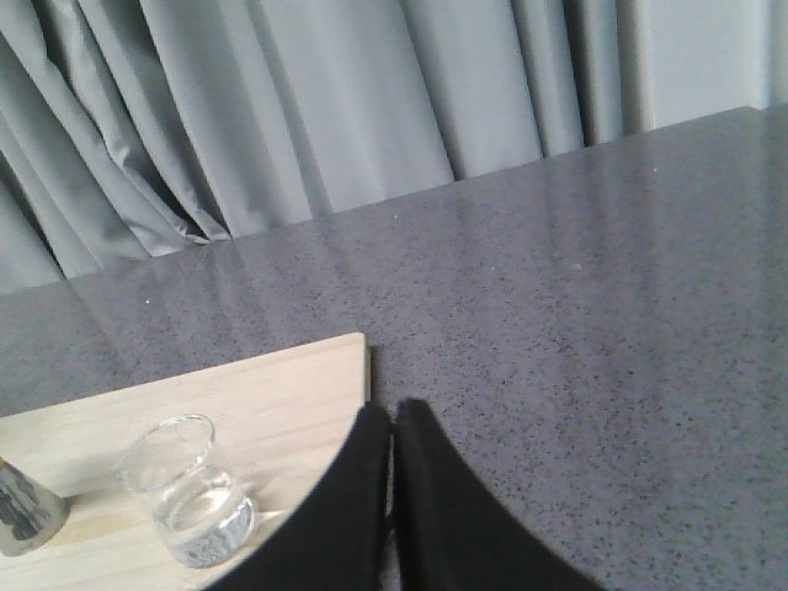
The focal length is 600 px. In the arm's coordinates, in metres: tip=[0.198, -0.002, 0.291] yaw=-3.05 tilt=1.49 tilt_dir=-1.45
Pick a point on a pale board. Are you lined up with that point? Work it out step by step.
Pale board: at (283, 406)
Where the gripper would land, going straight down: below the image
Error right in the image ~ -0.122 m
Error up in the image ~ 0.234 m
Image right, in the arm's axes = (cos(yaw), sin(yaw)) = (cos(-3.05), sin(-3.05)) = (-0.996, -0.091)
Image up, in the arm's axes = (-sin(yaw), cos(yaw)) = (0.091, -0.996)
Move = error right * image right + error up * image up = -0.122 * (-0.996, -0.091) + 0.234 * (0.091, -0.996) = (0.143, -0.222) m
New position = tip + move = (0.198, -0.002) + (0.143, -0.222) = (0.341, -0.224) m
Length of the move = sqrt(0.143**2 + (-0.222)**2) = 0.264 m
Lined up (within 0.02 m)? 0.264 >= 0.02, so no
